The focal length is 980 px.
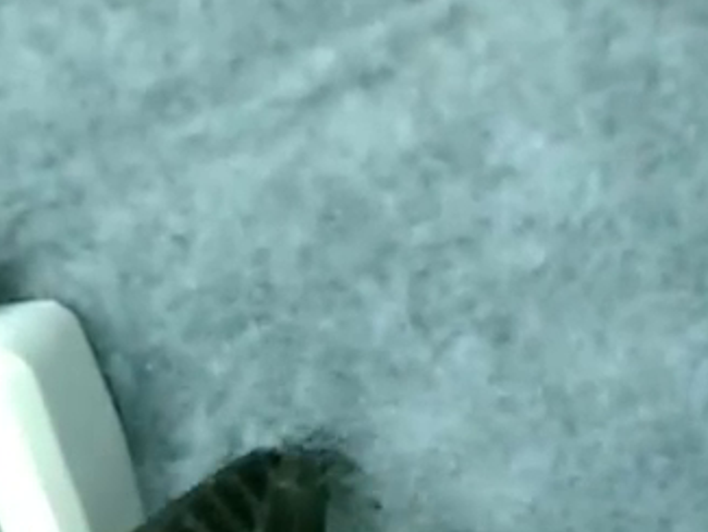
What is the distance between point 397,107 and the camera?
0.335ft

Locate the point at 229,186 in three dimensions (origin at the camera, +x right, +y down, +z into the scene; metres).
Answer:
(-0.013, -0.009, 0.107)

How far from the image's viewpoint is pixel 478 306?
109mm

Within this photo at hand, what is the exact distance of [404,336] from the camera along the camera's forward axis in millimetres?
112

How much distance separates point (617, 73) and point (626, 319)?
0.028 m

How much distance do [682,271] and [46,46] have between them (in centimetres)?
7.1

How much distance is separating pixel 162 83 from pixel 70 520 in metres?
0.049

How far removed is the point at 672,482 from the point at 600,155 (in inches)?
1.65

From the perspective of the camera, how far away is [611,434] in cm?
11.4

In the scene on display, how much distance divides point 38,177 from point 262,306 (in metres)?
0.028

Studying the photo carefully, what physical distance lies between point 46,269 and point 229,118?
28 millimetres

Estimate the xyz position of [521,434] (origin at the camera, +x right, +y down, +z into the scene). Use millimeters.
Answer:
(20, 20, 115)

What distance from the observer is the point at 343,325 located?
0.366 ft

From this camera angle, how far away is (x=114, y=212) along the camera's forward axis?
0.109 metres

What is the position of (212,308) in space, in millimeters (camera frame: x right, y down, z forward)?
(-16, 5, 112)

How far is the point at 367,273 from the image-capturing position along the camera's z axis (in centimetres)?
10.9

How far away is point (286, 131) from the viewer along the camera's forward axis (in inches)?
4.10

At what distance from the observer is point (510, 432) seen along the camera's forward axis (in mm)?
115
